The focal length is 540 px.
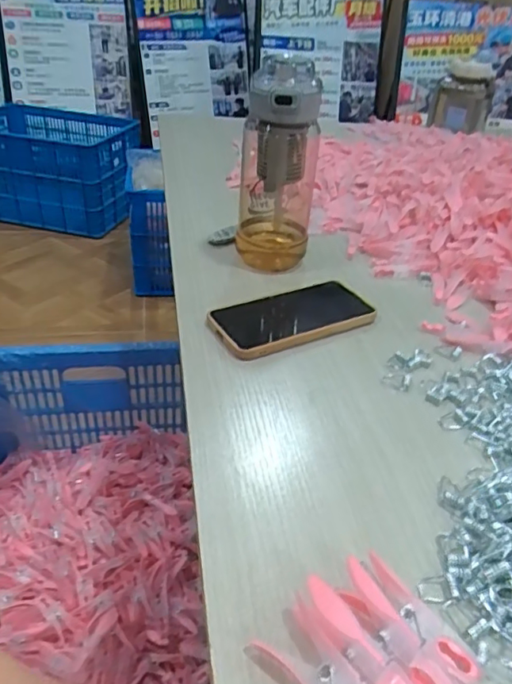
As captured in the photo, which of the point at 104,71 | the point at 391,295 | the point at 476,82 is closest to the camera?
the point at 391,295

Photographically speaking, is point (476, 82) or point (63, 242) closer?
point (476, 82)

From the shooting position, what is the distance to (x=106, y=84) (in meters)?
2.624

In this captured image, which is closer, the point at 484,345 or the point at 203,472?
the point at 203,472

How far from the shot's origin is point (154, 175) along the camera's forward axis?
176.1 cm

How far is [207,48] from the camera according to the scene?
2.586 meters

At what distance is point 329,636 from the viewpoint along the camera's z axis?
0.276 m

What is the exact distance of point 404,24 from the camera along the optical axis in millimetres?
2219

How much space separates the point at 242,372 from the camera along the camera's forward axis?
460 mm

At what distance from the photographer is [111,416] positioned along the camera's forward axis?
3.681ft

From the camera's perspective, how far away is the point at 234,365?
46.8 cm

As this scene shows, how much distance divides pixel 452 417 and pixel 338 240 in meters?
0.318

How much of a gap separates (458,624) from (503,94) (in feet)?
8.460

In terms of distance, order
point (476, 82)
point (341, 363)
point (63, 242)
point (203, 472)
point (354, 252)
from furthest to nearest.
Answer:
point (63, 242) > point (476, 82) > point (354, 252) > point (341, 363) > point (203, 472)

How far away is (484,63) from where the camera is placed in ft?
3.670

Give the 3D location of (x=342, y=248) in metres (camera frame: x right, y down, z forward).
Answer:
(0.105, -0.113, 0.657)

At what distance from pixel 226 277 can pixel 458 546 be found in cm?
34.9

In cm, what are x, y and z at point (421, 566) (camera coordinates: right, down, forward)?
(9.9, 13.4, 32.3)

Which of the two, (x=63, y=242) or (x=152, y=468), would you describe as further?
(x=63, y=242)

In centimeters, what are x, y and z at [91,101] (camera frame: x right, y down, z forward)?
(-79.5, -115.9, 261.8)

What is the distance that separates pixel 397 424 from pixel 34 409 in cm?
85.3

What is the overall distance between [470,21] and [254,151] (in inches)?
87.04

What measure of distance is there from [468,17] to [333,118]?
2.154 feet
